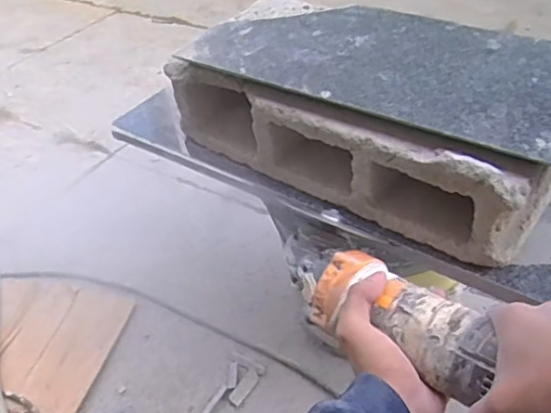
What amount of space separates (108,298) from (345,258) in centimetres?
59.3

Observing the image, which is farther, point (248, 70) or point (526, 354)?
point (248, 70)

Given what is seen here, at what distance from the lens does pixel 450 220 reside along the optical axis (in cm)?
46.4

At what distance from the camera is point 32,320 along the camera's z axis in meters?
0.89

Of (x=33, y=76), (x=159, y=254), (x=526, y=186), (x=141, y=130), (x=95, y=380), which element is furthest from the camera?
(x=33, y=76)

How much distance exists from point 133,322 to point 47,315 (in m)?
0.13

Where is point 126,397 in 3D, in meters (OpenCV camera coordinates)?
(-0.208, 0.269, 0.797)

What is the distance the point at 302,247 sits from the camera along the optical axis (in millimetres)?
487

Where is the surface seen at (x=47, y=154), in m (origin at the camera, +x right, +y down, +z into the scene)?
(-0.513, -0.118, 1.278)

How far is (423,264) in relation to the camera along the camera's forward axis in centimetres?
49.9

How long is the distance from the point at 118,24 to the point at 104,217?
0.93 m

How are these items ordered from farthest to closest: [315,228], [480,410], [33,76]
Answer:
[33,76], [315,228], [480,410]

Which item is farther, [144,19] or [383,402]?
[144,19]

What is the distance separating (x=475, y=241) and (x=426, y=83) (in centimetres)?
14.4

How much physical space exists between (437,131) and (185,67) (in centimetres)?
28.6

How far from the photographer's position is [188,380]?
80.6cm

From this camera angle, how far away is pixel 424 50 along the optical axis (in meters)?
0.53

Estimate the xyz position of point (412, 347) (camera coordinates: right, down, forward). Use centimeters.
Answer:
(9.7, 10.1, 39.2)

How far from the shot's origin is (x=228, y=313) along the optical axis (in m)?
0.90

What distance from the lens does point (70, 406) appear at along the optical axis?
2.575ft

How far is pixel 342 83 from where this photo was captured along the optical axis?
0.50 meters

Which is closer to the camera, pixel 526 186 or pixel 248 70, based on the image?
pixel 526 186

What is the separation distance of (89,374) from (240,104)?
19.22 inches
